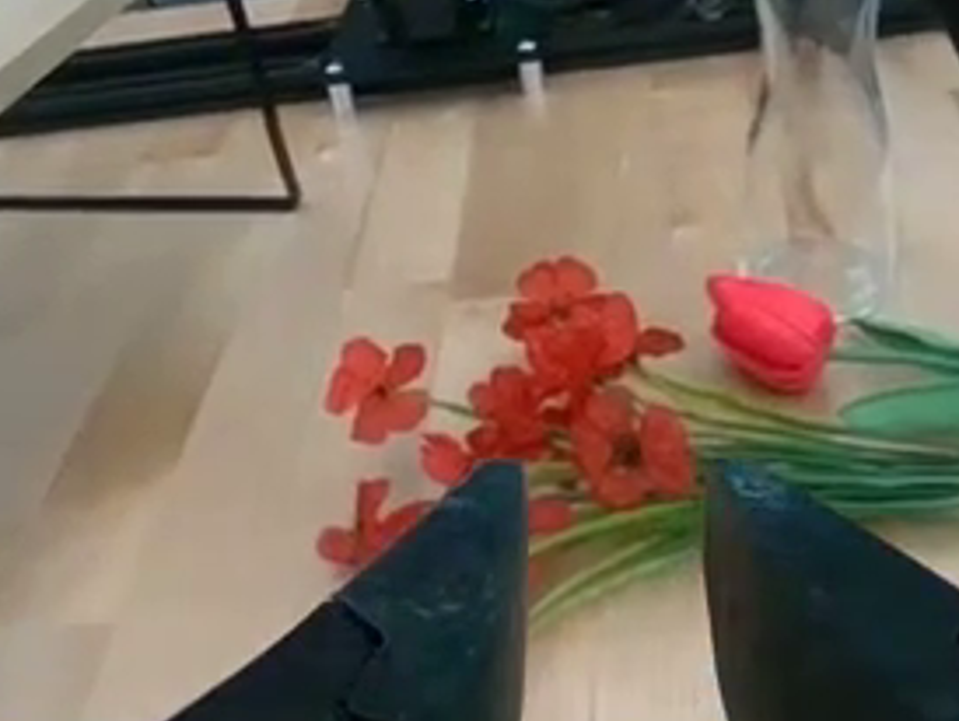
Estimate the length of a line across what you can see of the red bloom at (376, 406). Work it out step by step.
Physical size ≈ 3.4 cm
Endpoints: (376, 344), (376, 442)
Size in the image = 442 - 344 = 98 px
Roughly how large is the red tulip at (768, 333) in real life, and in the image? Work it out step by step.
Physical size ≈ 4.0 cm
Endpoints: (715, 316), (828, 354)
Size in the image = √((828 - 715)² + (354 - 316)²) = 119 px
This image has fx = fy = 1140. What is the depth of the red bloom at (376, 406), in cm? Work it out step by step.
Distance = focal length · physical size / size in the image = 1140 · 3.4 / 98 = 39.6 cm
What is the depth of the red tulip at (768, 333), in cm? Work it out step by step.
Distance = focal length · physical size / size in the image = 1140 · 4.0 / 119 = 38.3 cm
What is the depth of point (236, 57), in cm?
67.7
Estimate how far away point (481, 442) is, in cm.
35.1
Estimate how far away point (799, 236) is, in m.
0.431
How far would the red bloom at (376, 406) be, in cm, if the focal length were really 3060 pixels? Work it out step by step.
Distance = focal length · physical size / size in the image = 3060 · 3.4 / 98 = 106.2 cm
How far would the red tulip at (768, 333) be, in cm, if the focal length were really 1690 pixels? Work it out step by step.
Distance = focal length · physical size / size in the image = 1690 · 4.0 / 119 = 56.8 cm
